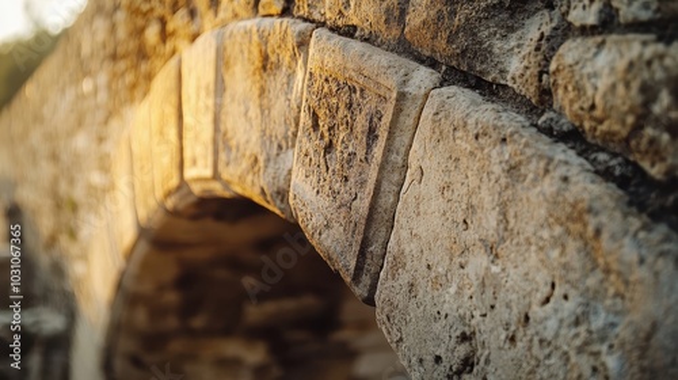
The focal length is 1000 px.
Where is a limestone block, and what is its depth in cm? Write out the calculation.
Position in the image: (355, 152)
Opposite edges: (355, 293), (364, 44)
Apparent size = √((364 - 355)² + (293 - 44)²) = 249 px
True size ≈ 38.0 cm
Depth = focal length · true size / apparent size = 1000 · 38.0 / 249 = 152.6 cm
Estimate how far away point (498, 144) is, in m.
1.234
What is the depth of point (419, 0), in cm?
139.9
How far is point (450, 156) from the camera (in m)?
1.310
